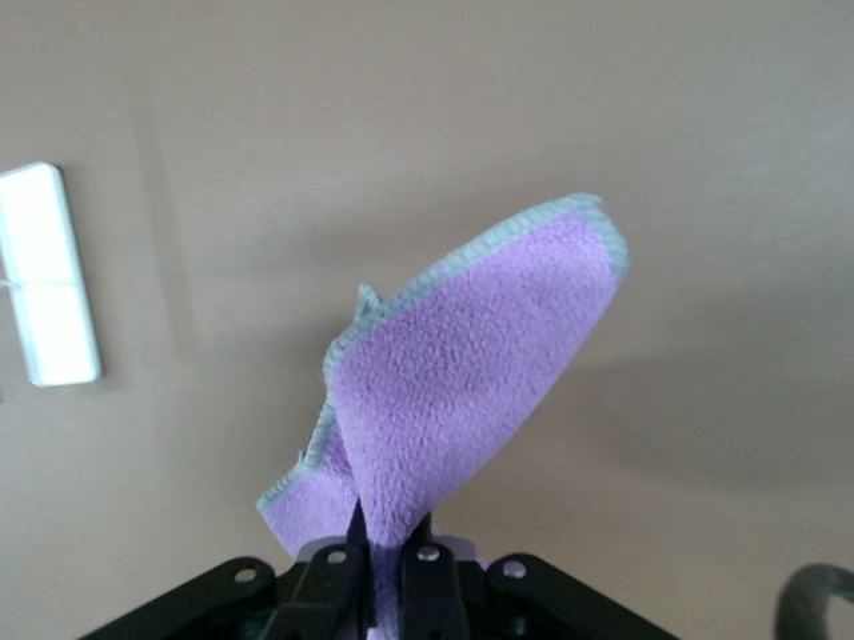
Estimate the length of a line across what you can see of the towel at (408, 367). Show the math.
Actual size ≈ 5.1 cm
Edges: (347, 329), (513, 434)
Apparent size = √((513 − 347)² + (434 − 329)²) = 196 px
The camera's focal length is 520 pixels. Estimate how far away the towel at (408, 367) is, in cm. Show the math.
Distance from the camera = focal length × actual size ÷ apparent size = 520 × 5.1 ÷ 196 = 13.5 cm
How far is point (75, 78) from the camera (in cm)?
53.3
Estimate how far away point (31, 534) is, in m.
0.657
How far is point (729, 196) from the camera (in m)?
0.344
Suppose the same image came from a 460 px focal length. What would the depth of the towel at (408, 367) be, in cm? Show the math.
Distance from the camera = focal length × actual size ÷ apparent size = 460 × 5.1 ÷ 196 = 12.0 cm
